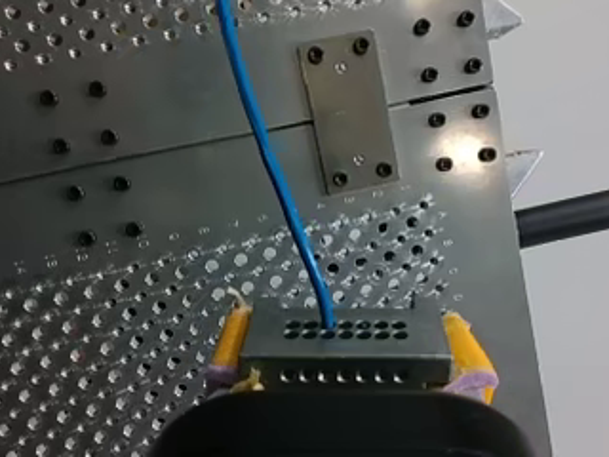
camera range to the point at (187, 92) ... 0.380 m
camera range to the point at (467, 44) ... 0.381 m
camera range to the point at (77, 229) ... 0.386 m
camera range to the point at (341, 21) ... 0.378 m
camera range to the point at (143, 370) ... 0.400 m
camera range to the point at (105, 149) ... 0.382 m
